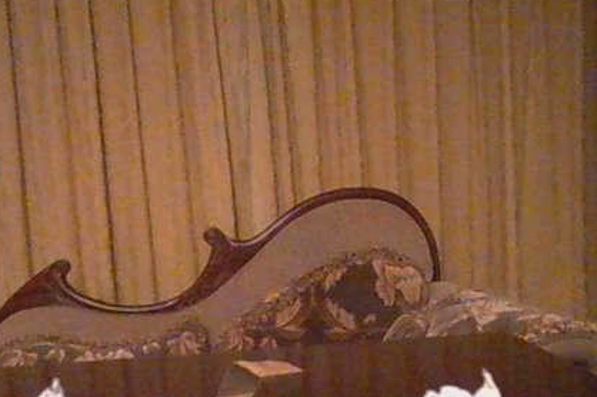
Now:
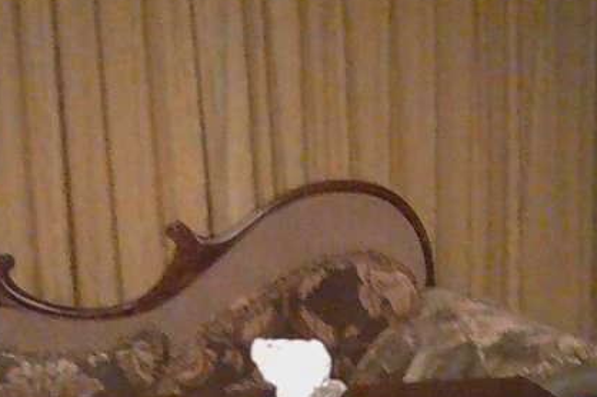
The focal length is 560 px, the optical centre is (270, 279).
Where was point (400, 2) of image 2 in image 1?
[403, 26]
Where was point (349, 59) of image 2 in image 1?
[358, 78]
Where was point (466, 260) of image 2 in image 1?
[469, 257]
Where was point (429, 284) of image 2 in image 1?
[435, 277]
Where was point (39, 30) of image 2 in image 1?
[81, 60]
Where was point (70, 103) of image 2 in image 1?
[110, 124]
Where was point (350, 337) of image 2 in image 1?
[369, 323]
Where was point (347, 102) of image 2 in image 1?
[358, 116]
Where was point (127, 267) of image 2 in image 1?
[163, 270]
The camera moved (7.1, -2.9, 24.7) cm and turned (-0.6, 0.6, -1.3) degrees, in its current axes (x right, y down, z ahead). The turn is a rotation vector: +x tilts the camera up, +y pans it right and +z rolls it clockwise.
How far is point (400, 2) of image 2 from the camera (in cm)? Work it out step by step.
Same point in image 1: (403, 26)
Lens distortion: small
Corrected for the turn = (403, 26) rotated by (0.6, -0.6, 1.3) degrees = (403, 23)
Disparity in y = 23 - 2 = 21 px
Pixels from centre = 23 - 279 = -256 px
Depth = (focal length × move down - pixels from centre × move ahead) / disparity = (560 × (-2.9) - (-256) × 24.7) / 21 = (-1624 - (-6323.2)) / 21 = 4699.2 / 21 = 223.8 cm
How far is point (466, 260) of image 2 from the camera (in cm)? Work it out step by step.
Same point in image 1: (469, 257)
Lens distortion: small
Corrected for the turn = (469, 257) rotated by (0.6, -0.6, 1.3) degrees = (463, 256)
Disparity in y = 256 - 260 = -4 px, too small to triangulate
Depth by eye ≈ 239.5 cm
